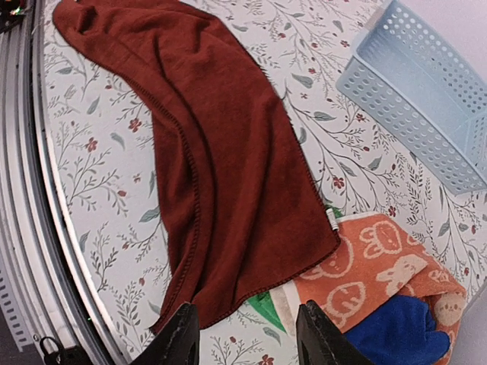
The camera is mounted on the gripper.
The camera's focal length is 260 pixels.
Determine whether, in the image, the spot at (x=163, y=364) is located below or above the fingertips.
Below.
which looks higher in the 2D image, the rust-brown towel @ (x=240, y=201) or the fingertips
The rust-brown towel @ (x=240, y=201).
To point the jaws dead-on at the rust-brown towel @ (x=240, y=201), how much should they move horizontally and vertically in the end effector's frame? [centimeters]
Left 0.5 cm, down 5.5 cm.
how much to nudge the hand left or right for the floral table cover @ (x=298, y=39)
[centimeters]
Right 8.4 cm.
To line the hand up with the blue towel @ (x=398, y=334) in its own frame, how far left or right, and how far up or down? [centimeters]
Right 15.1 cm, down 13.4 cm.
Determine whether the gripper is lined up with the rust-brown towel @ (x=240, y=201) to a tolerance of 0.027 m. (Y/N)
N.
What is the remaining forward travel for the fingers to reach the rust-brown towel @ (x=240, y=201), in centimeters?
18.7 cm.
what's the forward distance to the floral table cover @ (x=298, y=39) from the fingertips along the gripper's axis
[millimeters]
355 mm.
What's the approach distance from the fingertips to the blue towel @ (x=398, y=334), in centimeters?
4.8 cm.
